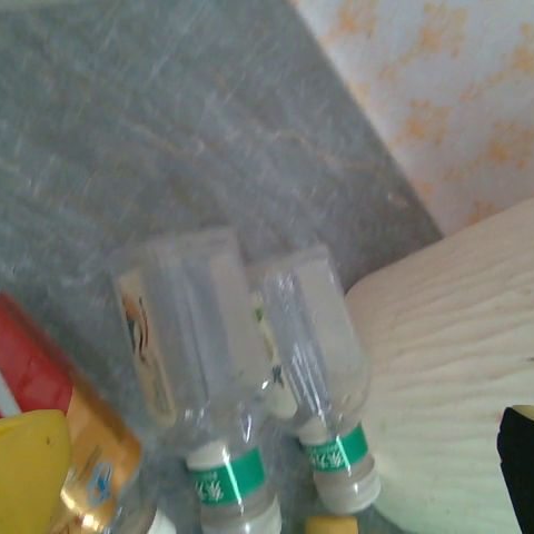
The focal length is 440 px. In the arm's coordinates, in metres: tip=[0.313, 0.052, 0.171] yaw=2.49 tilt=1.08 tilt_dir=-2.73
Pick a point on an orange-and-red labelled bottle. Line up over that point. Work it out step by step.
Orange-and-red labelled bottle: at (3, 367)
Going straight down, the gripper lands at: (104, 446)
Gap right in the picture ≈ -0.040 m
Gap up in the picture ≈ 0.024 m
Picture right, in the arm's axes = (cos(yaw), sin(yaw)) = (cos(2.49), sin(2.49)) = (-0.795, 0.606)
Picture up, in the arm's axes = (-sin(yaw), cos(yaw)) = (-0.606, -0.795)
Move = gap right × picture right + gap up × picture up = -0.040 × (-0.795, 0.606) + 0.024 × (-0.606, -0.795) = (0.017, -0.043) m
Target = tip + move = (0.313, 0.052) + (0.017, -0.043) = (0.330, 0.009) m
Length of the move = √(0.017² + (-0.043)²) = 0.046 m
Lined up before the move (within 0.02 m)? 0.046 ≥ 0.02, so no
